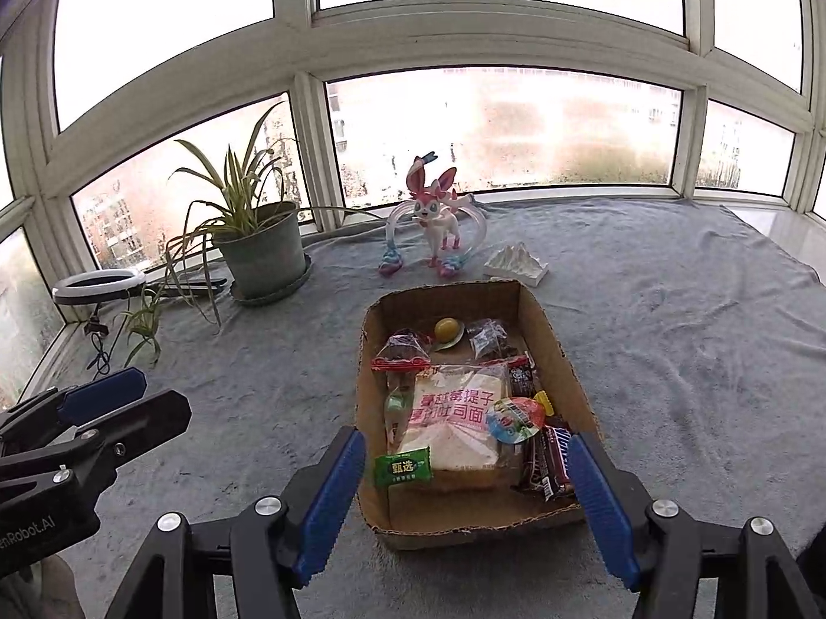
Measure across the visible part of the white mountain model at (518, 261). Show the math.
Physical size: about 8.2 cm
Opposite edges: (493, 255), (547, 270)
Size in the image = sqrt((547 - 493)^2 + (270 - 255)^2) = 56 px
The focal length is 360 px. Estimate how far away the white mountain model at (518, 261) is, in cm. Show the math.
Depth = focal length * physical size / size in the image = 360 * 8.2 / 56 = 52.7 cm
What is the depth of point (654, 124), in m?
0.700
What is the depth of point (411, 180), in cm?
48.7
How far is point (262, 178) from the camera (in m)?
0.592
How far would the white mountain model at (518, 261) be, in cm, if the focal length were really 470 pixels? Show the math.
Depth = focal length * physical size / size in the image = 470 * 8.2 / 56 = 68.8 cm
